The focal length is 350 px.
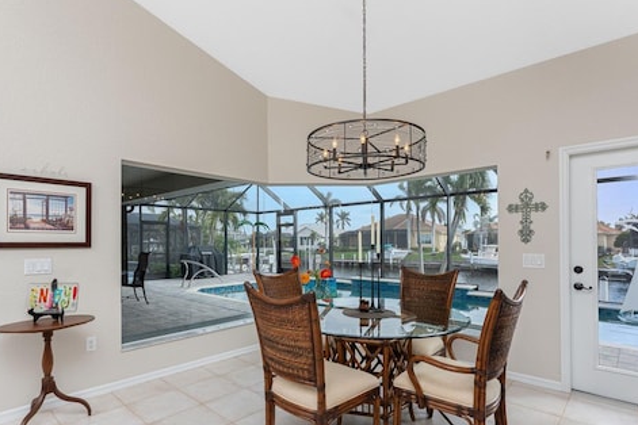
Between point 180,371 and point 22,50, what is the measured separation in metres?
3.15

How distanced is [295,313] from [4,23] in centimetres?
311

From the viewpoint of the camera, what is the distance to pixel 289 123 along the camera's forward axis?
4.80 meters

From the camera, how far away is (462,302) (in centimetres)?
484

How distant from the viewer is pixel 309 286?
454cm

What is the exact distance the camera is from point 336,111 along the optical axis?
4812 millimetres

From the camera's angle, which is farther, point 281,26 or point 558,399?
point 281,26

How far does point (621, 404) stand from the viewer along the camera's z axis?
2.89 meters

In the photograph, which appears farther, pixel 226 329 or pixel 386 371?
pixel 226 329

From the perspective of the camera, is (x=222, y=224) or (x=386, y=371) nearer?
(x=386, y=371)

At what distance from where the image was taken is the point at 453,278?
3.06 m

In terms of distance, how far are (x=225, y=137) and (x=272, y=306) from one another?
2797 millimetres

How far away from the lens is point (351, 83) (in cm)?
430

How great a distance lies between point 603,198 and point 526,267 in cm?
85

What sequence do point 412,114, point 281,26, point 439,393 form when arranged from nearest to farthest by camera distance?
point 439,393, point 281,26, point 412,114

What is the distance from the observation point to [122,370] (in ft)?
10.2

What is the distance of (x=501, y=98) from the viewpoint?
3.68 metres

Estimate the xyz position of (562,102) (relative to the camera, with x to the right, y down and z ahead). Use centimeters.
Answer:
(218, -98, 333)

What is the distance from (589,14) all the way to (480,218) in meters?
2.25

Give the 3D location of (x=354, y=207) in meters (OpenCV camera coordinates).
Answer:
(0.54, -0.05, 5.57)

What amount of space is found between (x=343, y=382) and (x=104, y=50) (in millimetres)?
3442

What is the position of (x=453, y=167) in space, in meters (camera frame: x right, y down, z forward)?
(1.45, -0.48, 3.93)

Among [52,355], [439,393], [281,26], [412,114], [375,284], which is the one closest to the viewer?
[439,393]
